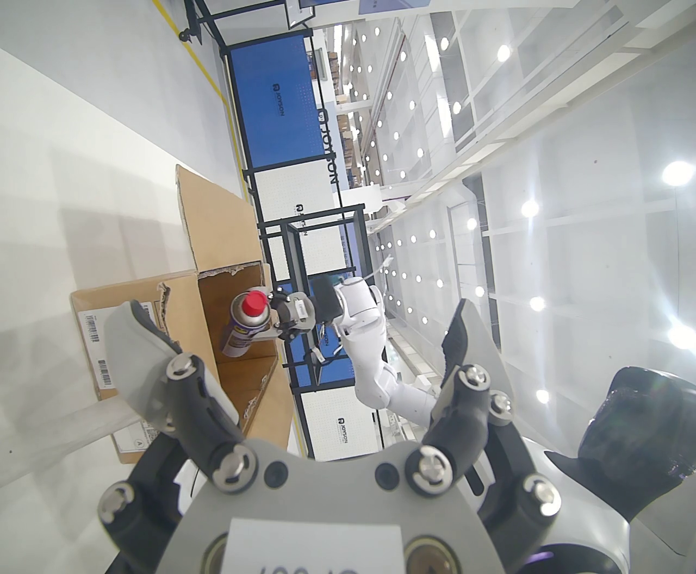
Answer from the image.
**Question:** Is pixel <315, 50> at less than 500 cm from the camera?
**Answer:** yes

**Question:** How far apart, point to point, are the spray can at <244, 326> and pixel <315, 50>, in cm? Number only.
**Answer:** 427

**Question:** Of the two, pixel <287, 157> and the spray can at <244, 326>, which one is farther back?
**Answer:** pixel <287, 157>

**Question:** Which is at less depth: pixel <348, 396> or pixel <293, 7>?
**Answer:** pixel <293, 7>

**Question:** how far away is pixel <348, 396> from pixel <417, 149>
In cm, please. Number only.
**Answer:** 542

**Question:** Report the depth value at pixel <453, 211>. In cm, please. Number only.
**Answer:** 548

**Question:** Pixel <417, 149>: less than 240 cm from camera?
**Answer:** no

